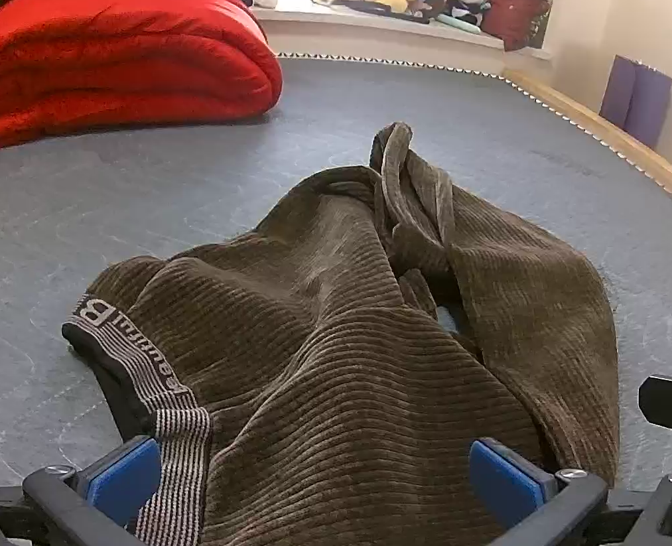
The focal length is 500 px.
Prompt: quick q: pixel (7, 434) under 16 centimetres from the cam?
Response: no

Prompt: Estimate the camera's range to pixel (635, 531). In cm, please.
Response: 6.4 centimetres

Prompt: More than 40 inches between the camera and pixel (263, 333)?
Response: no

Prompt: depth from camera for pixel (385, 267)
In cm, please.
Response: 42.3 centimetres

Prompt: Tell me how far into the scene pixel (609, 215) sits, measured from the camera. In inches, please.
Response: 27.8 inches

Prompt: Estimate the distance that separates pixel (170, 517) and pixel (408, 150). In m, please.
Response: 0.504 metres

